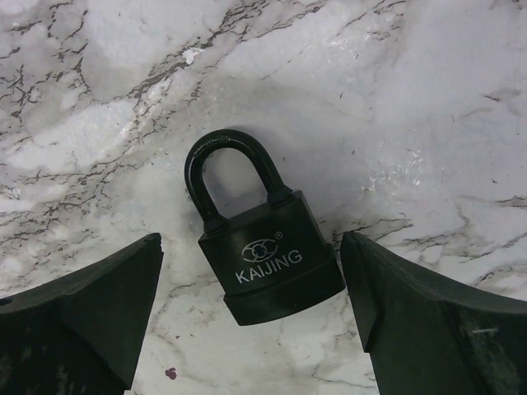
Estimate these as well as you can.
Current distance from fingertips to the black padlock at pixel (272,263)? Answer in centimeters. about 1.3 cm
